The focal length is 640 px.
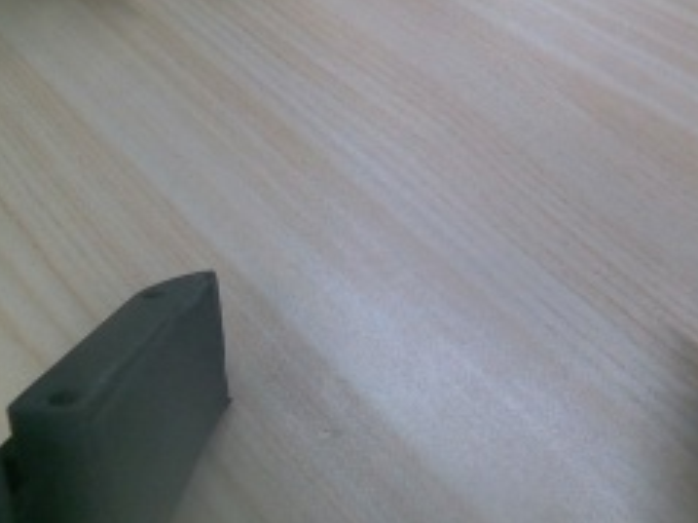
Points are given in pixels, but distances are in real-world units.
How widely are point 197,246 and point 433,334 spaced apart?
0.154ft

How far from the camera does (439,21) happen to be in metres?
0.146

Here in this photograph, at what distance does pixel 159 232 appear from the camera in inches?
4.88

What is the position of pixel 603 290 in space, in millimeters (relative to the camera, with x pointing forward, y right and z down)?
(109, 45, 5)

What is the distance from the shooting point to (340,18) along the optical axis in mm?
149

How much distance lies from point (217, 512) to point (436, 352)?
42mm

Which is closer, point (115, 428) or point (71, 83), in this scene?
point (115, 428)

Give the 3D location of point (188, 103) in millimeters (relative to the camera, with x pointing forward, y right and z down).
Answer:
(140, -34, -34)

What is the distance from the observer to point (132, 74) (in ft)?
0.476

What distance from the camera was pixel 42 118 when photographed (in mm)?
141

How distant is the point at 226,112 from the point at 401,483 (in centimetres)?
8.4

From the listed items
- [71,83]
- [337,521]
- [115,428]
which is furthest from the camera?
[71,83]

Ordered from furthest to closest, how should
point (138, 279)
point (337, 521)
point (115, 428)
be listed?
1. point (138, 279)
2. point (337, 521)
3. point (115, 428)

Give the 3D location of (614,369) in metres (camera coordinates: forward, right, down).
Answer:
(0.102, 0.044, 0.018)

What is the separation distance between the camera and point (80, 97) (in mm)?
143

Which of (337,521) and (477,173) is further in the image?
(477,173)

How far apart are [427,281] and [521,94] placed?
49 mm

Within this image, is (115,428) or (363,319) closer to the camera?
(115,428)

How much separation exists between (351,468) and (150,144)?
0.078 metres

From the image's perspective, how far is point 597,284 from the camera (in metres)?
0.109

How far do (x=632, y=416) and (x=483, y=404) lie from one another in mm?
24

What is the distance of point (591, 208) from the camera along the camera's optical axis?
0.117m

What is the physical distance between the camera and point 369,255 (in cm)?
11.7
